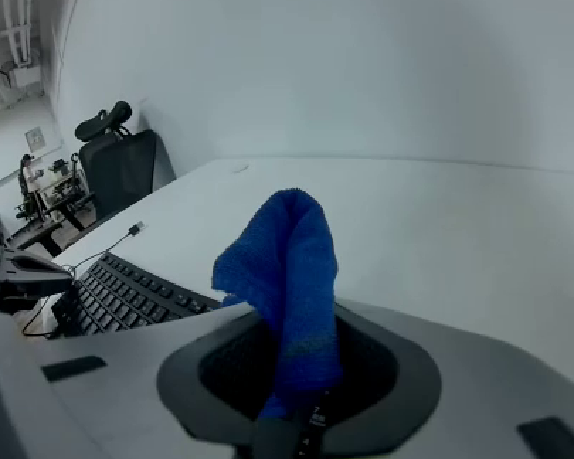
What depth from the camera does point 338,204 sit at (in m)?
0.304

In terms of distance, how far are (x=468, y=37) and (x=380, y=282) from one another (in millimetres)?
395

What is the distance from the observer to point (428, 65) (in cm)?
24.8

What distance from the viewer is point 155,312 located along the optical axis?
0.192m

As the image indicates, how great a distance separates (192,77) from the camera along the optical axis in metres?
0.546

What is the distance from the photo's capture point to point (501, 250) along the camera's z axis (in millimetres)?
162

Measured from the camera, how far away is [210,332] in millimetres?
74

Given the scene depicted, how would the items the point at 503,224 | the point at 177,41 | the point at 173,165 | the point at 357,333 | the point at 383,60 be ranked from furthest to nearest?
the point at 173,165
the point at 177,41
the point at 383,60
the point at 503,224
the point at 357,333

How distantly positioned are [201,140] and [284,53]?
1.462ft

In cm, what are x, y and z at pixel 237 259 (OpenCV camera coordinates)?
(-2.2, 1.4, 9.6)

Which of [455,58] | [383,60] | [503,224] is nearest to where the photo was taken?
[503,224]

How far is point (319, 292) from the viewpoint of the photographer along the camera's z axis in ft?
0.300

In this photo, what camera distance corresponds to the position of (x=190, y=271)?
26.2 cm

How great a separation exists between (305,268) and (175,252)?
268 mm

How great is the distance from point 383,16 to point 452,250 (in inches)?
15.20

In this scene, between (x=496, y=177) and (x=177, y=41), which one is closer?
(x=496, y=177)

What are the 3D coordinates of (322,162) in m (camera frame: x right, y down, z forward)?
(0.077, -0.146, 0.448)

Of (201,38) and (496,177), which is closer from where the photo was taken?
(496,177)

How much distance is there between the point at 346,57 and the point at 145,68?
838 millimetres

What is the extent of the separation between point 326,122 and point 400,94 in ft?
0.545

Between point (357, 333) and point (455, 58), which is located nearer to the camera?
point (357, 333)

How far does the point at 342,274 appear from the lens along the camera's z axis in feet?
0.681

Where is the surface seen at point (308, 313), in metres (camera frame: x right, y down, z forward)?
(0.008, 0.034, 0.086)
